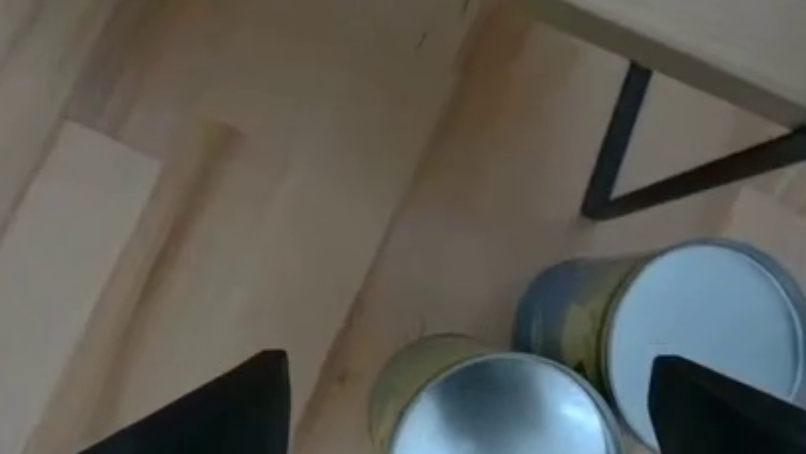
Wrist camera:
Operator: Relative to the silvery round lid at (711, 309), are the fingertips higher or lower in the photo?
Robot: lower
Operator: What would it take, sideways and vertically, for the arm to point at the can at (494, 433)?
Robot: right: 9 mm, down: 47 mm
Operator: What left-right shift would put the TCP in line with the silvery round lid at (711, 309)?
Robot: right: 74 mm
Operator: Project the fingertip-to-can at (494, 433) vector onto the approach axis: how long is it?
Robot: approx. 59 mm
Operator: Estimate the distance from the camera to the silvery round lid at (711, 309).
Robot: approx. 190 mm
